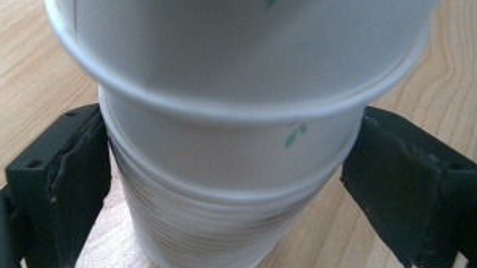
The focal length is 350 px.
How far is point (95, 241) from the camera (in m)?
0.162
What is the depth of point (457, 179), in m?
0.068
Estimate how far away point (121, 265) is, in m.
0.157
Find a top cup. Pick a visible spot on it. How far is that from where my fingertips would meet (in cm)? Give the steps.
Where the fingertips would meet: at (236, 137), depth ≈ 11.2 cm
Top cup: at (221, 29), depth ≈ 4.1 cm
Ahead = object depth − fingertip depth = 4.1 − 11.2 = -7.1 cm
Right of the fingertips ≈ -0.8 cm
Down from the fingertips ≈ -1.4 cm
Straight-line distance = √(ahead² + right² + down²) = √((-7.1)² + (-0.8)² + (-1.4)²) = 7.3 cm
